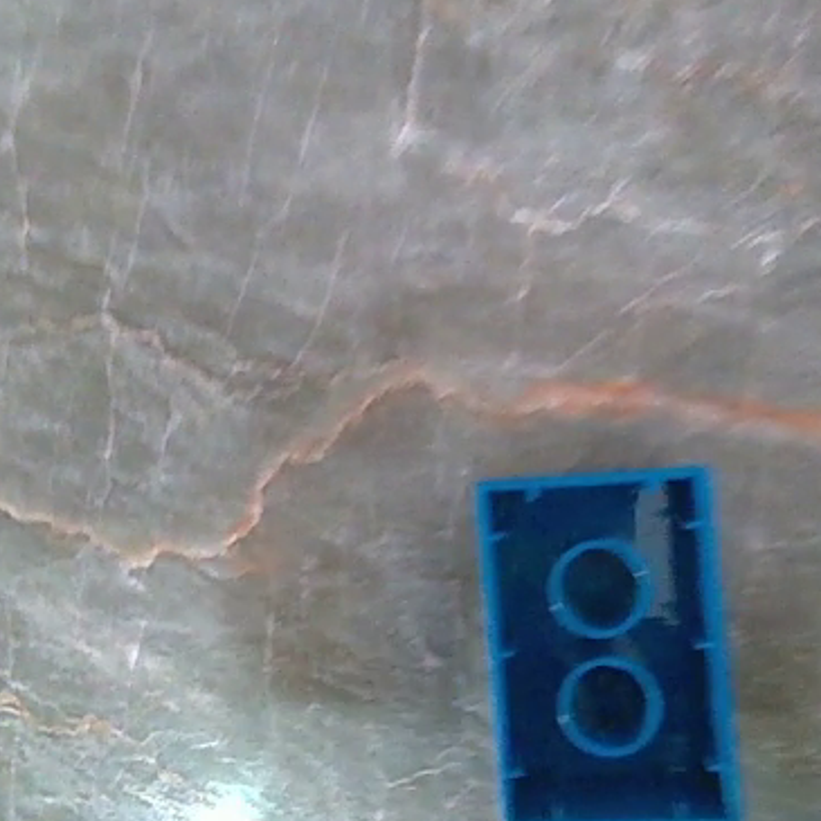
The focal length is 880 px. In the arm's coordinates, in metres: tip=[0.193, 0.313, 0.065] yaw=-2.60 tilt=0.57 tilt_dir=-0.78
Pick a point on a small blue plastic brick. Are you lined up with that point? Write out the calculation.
Small blue plastic brick: at (599, 561)
Going straight down, the gripper lands at: (476, 653)
Offset right in the image ≈ 0.019 m
Offset up in the image ≈ 0.016 m
Image right, in the arm's axes = (cos(yaw), sin(yaw)) = (cos(-2.60), sin(-2.60)) = (-0.857, -0.516)
Image up, in the arm's axes = (-sin(yaw), cos(yaw)) = (0.516, -0.857)
Move = offset right × image right + offset up × image up = 0.019 × (-0.857, -0.516) + 0.016 × (0.516, -0.857) = (-0.008, -0.024) m
New position = tip + move = (0.193, 0.313) + (-0.008, -0.024) = (0.185, 0.289) m
Length of the move = √((-0.008)² + (-0.024)²) = 0.025 m
Lined up (within 0.02 m)? 0.025 ≥ 0.02, so no
